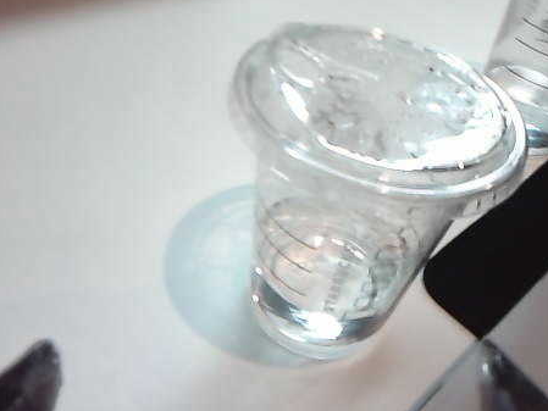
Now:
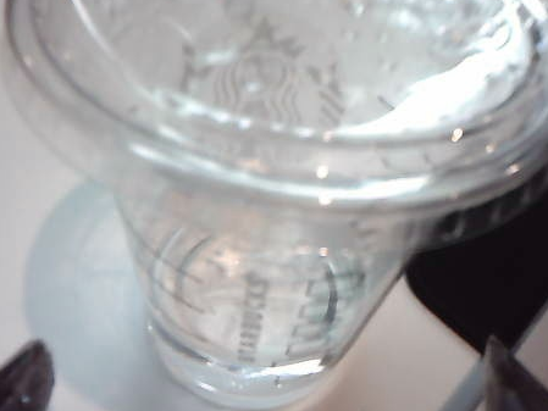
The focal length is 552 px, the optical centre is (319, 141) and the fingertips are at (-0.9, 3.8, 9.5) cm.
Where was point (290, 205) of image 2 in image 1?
[364, 191]
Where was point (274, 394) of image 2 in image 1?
[334, 349]
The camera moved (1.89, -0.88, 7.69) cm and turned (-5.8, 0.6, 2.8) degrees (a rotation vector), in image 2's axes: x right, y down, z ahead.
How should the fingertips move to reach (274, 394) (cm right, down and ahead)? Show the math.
Same point in image 1: (334, 349)
Lens distortion: small
Without the rotation = (334, 349) rotated by (5.8, -0.6, -2.8) degrees = (336, 286)
Disparity in y = 286 - 394 = -108 px
Pixels from centre = 286 - 141 = 145 px
Depth = (focal length * move down - pixels from centre * move ahead) / disparity = (552 * (-0.88) - 145 * 7.69) / (-108) = (-485.76 - 1115.05) / (-108) = -1600.81 / (-108) = 14.8 cm
Right of the camera = (x - centre x) * depth / focal length = (274 - 319) * 14.8 / 552 = -1.2 cm
Down from the camera = (y - centre y) * depth / focal length = (394 - 141) * 14.8 / 552 = 6.8 cm
From the fingertips = (right, down, depth) - fingertips = (-1.2, 6.8, 14.8) - (-0.9, 3.8, 9.5) = (-0.3, 3.0, 5.3) cm
Between the fingers? no
